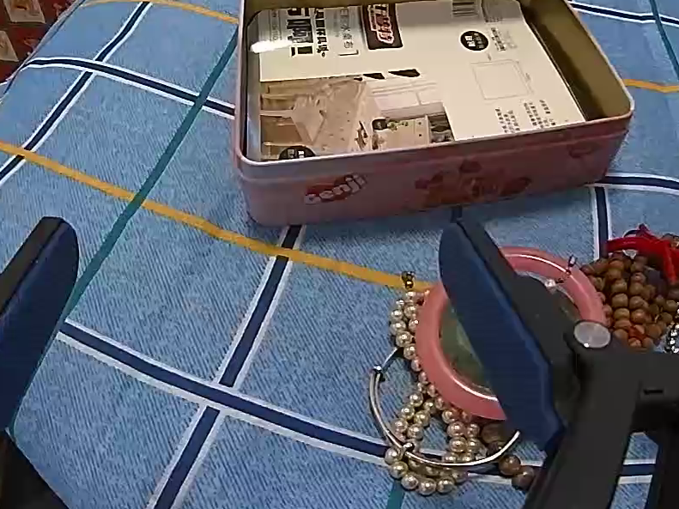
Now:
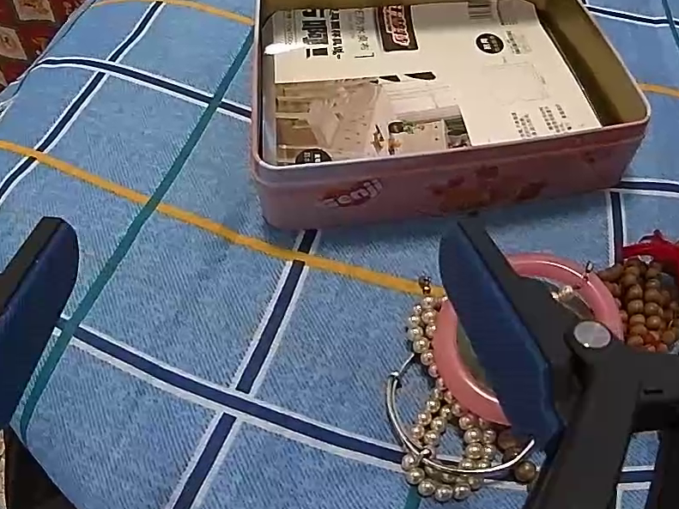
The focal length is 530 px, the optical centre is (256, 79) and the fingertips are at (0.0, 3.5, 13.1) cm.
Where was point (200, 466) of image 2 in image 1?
[184, 459]
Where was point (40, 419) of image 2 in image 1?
[27, 413]
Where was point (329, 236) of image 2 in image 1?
[312, 231]
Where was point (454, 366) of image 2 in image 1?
[437, 360]
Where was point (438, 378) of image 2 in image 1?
[420, 372]
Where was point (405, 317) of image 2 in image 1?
[388, 311]
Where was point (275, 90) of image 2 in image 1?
[260, 88]
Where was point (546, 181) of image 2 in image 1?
[530, 176]
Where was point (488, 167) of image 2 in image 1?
[470, 162]
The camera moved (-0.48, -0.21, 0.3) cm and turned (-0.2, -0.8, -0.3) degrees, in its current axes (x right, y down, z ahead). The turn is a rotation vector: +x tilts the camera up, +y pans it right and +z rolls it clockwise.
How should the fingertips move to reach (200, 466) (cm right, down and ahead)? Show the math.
Same point in image 1: (184, 459)
Lens distortion: too large to triangulate
Depth ~ 15.7 cm
Right of the camera ~ -2.1 cm
Down from the camera ~ 14.3 cm
From the fingertips = (right, down, depth) - fingertips = (-2.1, 14.3, 15.7) - (0.0, 3.5, 13.1) = (-2.1, 10.8, 2.6) cm
Would the fingertips close on that exact spot? no
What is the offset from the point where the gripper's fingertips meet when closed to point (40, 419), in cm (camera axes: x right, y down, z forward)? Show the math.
Same point in image 1: (27, 413)
Lens distortion: noticeable, but triangulation still works here
Corrected for the turn = (27, 413) rotated by (0.2, 0.8, 0.3) degrees = (34, 407)
Disparity in y = 407 - 419 = -12 px
Pixels from centre = 407 - 79 = 328 px
Depth = (focal length * move down - pixels from centre * move ahead) / disparity = (530 * (-0.21) - 328 * 0.3) / (-12) = (-111.3 - 98.4) / (-12) = -209.7 / (-12) = 17.5 cm
Right of the camera ~ -9.1 cm
Down from the camera ~ 14.3 cm
From the fingertips = (right, down, depth) - fingertips = (-9.1, 14.3, 17.5) - (0.0, 3.5, 13.1) = (-9.1, 10.8, 4.4) cm
Would the fingertips close on that exact spot? no
